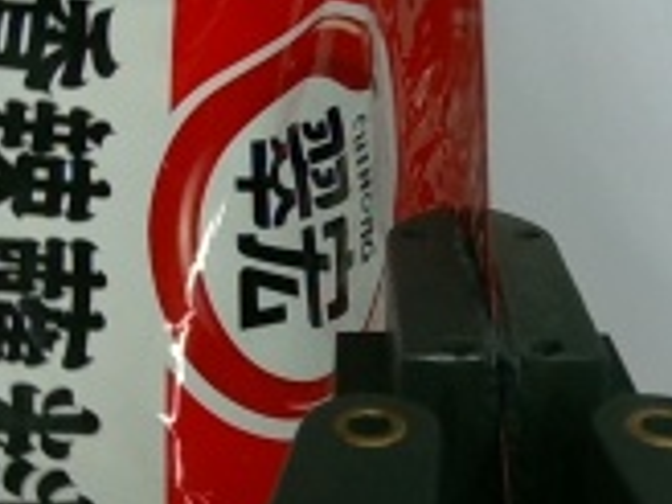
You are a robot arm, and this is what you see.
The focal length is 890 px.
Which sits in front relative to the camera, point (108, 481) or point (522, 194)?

Point (108, 481)

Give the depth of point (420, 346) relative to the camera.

Around 3.2 inches

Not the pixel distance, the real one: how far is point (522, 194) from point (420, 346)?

Around 4.7 inches

